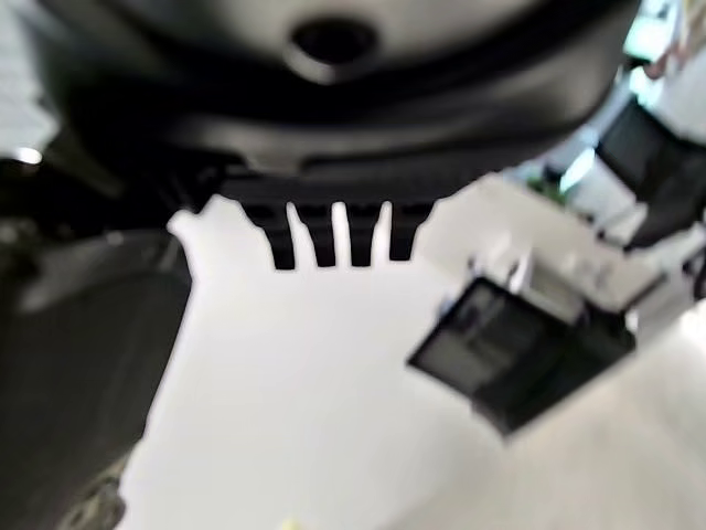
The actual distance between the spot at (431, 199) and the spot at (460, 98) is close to 3 centimetres.
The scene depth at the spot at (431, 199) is 8 centimetres.
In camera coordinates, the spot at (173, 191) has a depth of 6 centimetres.
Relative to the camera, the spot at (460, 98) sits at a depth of 5 centimetres.
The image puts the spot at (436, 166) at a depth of 6 centimetres.
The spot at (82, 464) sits 6 centimetres from the camera.
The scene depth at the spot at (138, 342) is 6 centimetres.
